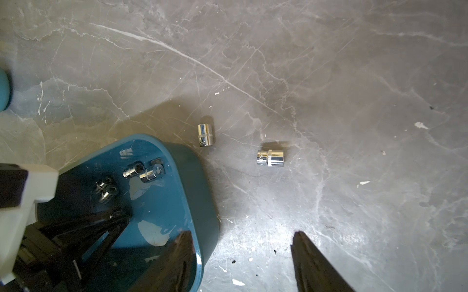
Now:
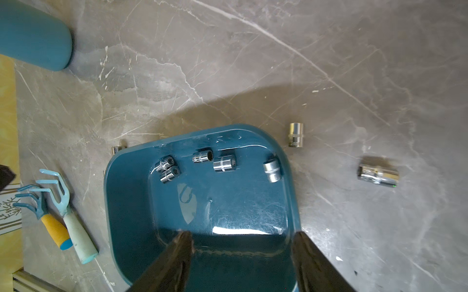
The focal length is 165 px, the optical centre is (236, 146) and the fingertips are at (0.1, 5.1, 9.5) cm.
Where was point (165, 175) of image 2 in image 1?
[103, 195]
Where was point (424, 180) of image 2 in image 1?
[310, 155]
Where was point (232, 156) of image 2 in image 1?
[156, 165]
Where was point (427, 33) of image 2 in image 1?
[289, 30]
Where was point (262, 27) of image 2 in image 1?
[167, 44]
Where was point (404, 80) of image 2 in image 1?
[280, 72]
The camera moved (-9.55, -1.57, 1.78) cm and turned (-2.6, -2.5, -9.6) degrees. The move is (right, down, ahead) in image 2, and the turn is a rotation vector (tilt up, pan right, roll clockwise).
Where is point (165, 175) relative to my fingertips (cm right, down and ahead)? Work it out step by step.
Same point in image 1: (103, 195)
Lens distortion: small
Without the rotation = (103, 195) rotated by (2.6, 2.5, 9.6) degrees = (110, 164)
Shift in x = 110 − 165 = -55 px
Pixels from centre = 110 − 236 = -126 px
Depth = (focal length × move right − pixels from centre × move ahead) / shift = (165 × (-9.55) − (-126) × 1.78) / (-55) = (-1575.75 − (-224.28)) / (-55) = -1351.47 / (-55) = 24.6 cm
Right of the camera ≈ -10.7 cm
Down from the camera ≈ 4.0 cm
From the fingertips = (right, down, depth) − fingertips = (-10.7, 4.0, 24.6) − (0.1, 5.1, 9.5) = (-10.8, -1.1, 15.1) cm
Between the fingers? no
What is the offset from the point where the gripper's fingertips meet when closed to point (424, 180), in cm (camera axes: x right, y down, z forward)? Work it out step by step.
Same point in image 1: (310, 155)
Lens distortion: small
Without the rotation = (310, 155) rotated by (2.6, 2.5, 9.6) degrees = (317, 161)
Shift in x = 317 − 424 = -107 px
Pixels from centre = 317 − 236 = 81 px
Depth = (focal length × move right − pixels from centre × move ahead) / shift = (165 × (-9.55) − 81 × 1.78) / (-107) = (-1575.75 − 144.18) / (-107) = -1719.93 / (-107) = 16.1 cm
Right of the camera = (x − centre x) × depth / focal length = (424 − 236) × 16.1 / 165 = 18.3 cm
Down from the camera = (y − centre y) × depth / focal length = (180 − 146) × 16.1 / 165 = 3.3 cm
From the fingertips = (right, down, depth) − fingertips = (18.3, 3.3, 16.1) − (0.1, 5.1, 9.5) = (18.2, -1.8, 6.6) cm
Between the fingers? no
